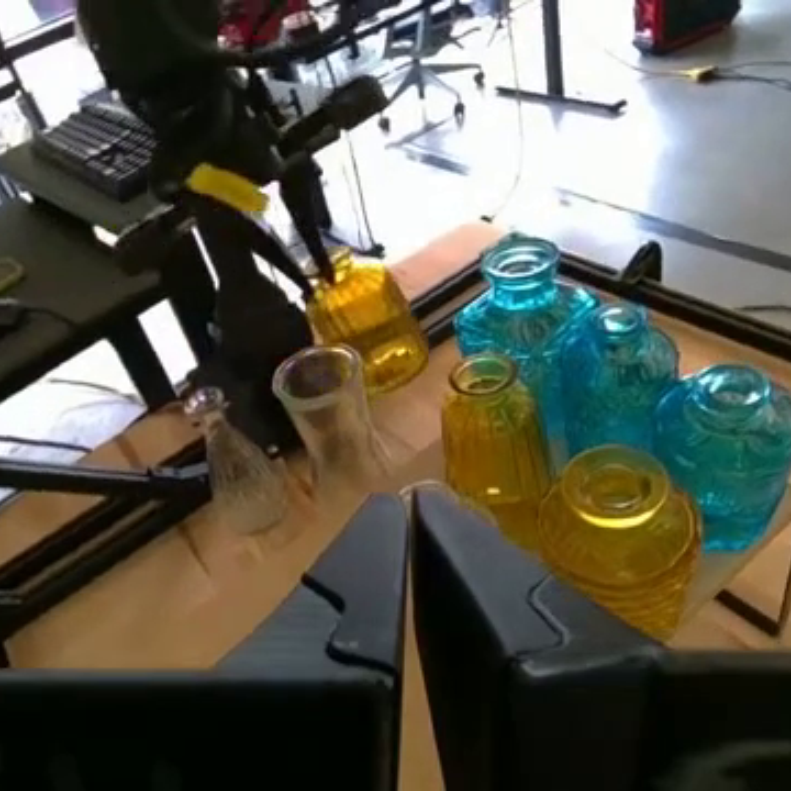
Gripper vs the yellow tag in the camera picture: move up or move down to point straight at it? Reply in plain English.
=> Move the hand up.
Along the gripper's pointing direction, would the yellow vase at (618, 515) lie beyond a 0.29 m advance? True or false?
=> False.
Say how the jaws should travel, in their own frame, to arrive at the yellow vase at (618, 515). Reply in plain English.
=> Go 0.110 m to the right, 0.101 m down and 0.173 m forward.
